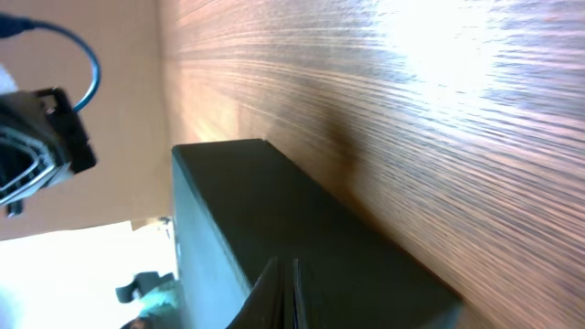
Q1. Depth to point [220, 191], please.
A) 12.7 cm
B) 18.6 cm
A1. B) 18.6 cm

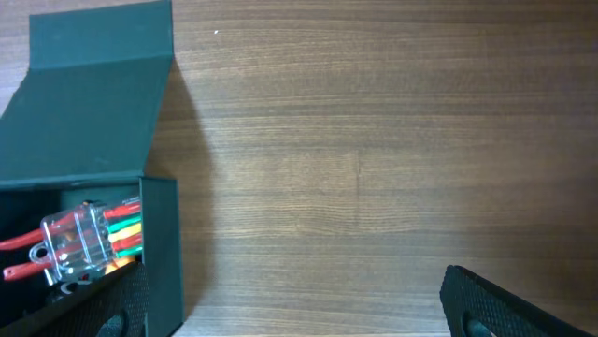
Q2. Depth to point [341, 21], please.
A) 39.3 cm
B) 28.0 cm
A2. A) 39.3 cm

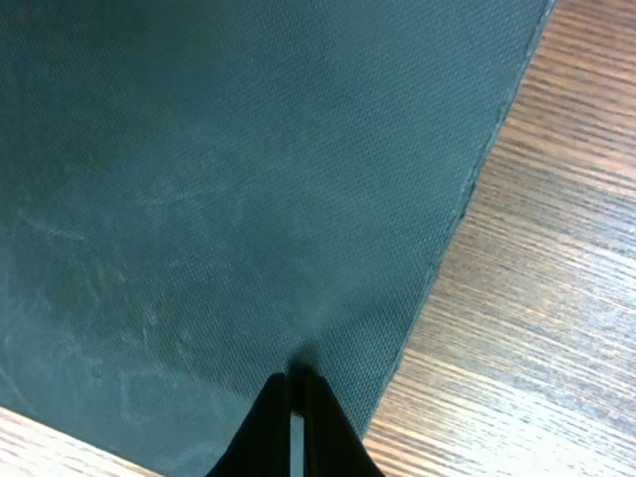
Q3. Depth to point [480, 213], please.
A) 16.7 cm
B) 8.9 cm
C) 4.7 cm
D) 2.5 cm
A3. A) 16.7 cm

